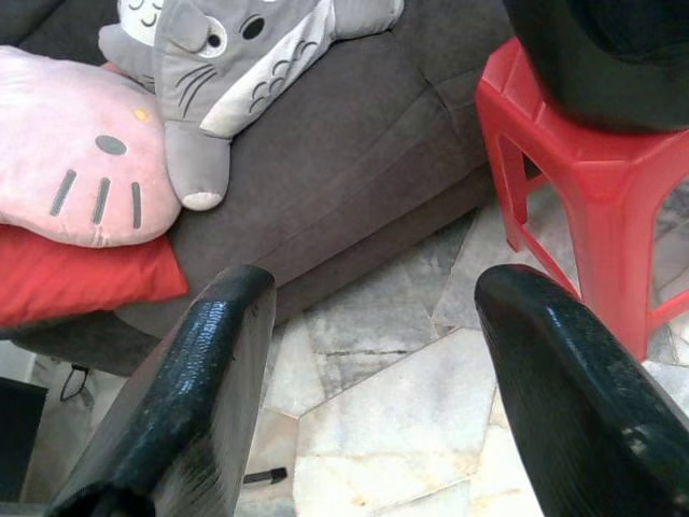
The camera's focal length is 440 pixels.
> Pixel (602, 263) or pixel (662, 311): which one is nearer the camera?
Should be pixel (602, 263).
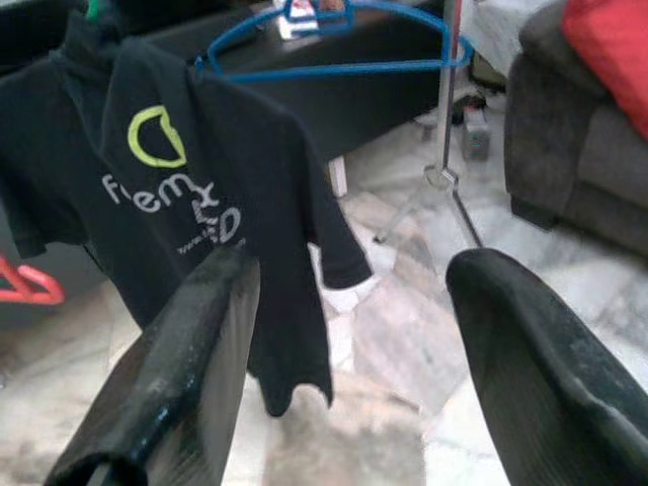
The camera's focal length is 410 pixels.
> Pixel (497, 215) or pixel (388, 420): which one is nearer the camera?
Should be pixel (388, 420).
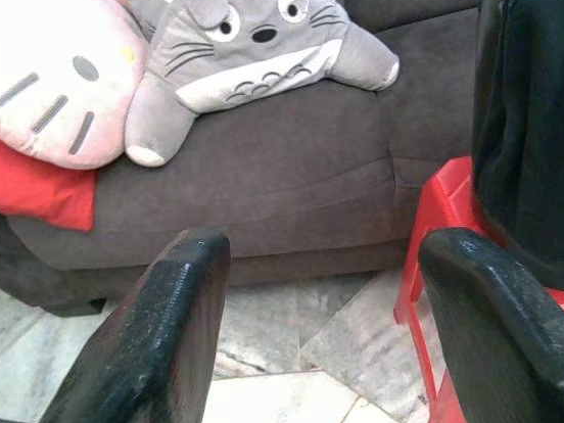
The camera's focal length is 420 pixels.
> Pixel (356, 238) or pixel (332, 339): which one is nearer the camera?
Should be pixel (356, 238).
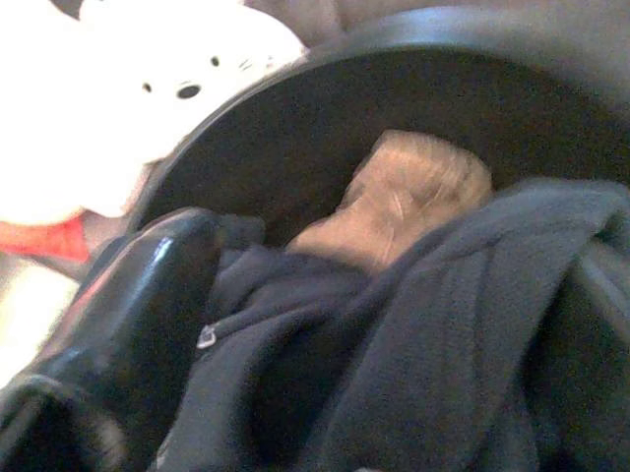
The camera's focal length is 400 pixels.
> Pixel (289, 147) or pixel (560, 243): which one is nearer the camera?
Should be pixel (560, 243).
